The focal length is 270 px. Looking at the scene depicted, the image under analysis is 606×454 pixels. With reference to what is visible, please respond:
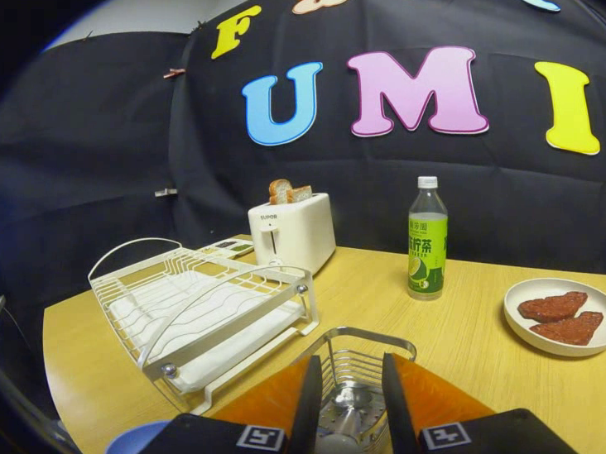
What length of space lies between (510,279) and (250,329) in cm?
44.9

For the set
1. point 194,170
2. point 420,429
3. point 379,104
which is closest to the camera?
point 420,429

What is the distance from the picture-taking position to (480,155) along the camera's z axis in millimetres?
500

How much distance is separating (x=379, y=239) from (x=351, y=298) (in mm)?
312

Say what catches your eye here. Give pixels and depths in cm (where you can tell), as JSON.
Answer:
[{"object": "spoon", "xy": [349, 419]}, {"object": "green bottle", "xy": [427, 241], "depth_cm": 35.0}, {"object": "white toaster", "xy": [291, 231], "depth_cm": 47.4}, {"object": "wooden table", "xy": [480, 356], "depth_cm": 22.1}, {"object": "white dish", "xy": [565, 317], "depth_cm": 21.0}]

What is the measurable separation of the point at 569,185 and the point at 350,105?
23.57 inches

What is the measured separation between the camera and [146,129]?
0.960m

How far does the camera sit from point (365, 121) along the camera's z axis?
0.634 meters

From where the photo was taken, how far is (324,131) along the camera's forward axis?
0.705 metres

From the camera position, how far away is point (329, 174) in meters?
0.727

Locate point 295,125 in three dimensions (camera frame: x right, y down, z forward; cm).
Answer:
(-3.3, -34.4, 75.0)

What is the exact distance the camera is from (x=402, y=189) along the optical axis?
0.624 metres

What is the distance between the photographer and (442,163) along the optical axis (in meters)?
0.556

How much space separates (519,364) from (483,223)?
43.4cm

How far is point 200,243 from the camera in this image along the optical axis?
3.681 feet

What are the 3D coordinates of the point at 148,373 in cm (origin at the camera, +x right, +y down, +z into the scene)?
(-14.4, 13.6, 17.3)

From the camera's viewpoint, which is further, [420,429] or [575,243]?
[575,243]

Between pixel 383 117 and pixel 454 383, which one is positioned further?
pixel 383 117
